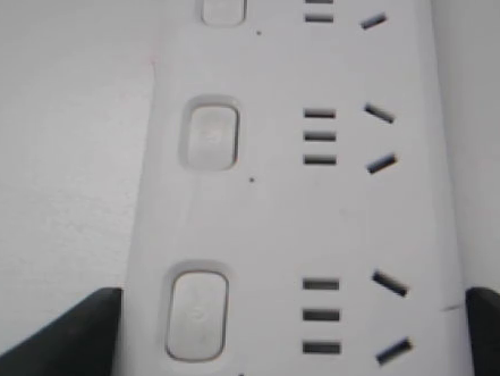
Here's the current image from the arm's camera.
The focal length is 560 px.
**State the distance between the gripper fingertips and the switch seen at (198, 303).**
24 millimeters.

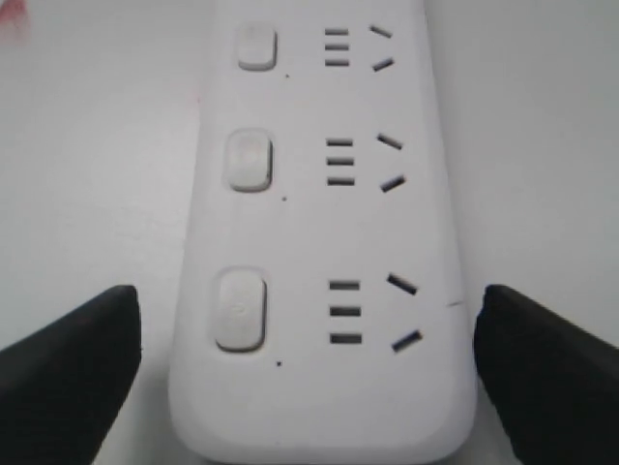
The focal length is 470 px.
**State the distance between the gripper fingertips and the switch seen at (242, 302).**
21 millimeters.

